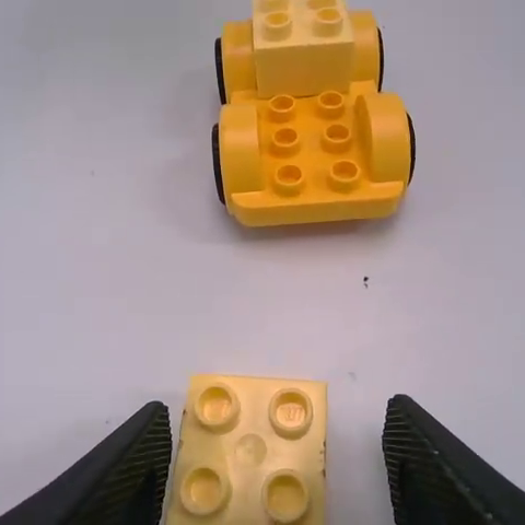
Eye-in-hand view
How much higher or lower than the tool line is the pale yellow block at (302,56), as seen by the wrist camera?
up by 0.073 m
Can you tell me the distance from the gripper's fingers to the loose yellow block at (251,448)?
0.009 m
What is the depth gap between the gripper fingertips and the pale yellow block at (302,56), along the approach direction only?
0.080 m
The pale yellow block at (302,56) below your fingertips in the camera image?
no
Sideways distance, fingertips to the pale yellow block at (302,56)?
right by 0.008 m
